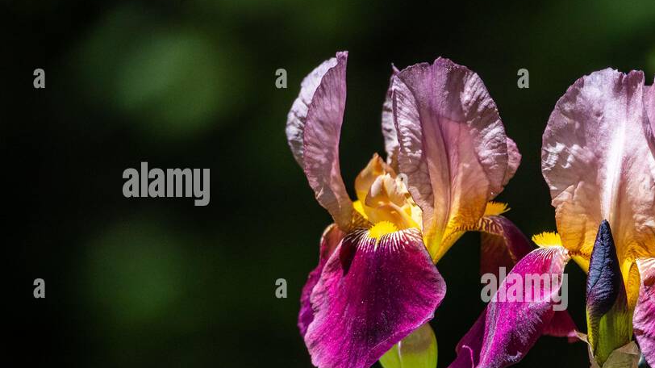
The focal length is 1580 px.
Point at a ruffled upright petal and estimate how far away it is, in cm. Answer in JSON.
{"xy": [447, 146], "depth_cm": 54.3}
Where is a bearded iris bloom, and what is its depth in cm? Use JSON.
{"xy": [645, 227], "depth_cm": 53.1}
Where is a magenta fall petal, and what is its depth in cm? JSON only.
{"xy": [370, 300], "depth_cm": 52.7}
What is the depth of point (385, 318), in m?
0.52
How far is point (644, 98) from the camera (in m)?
0.52
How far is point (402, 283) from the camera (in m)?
0.53
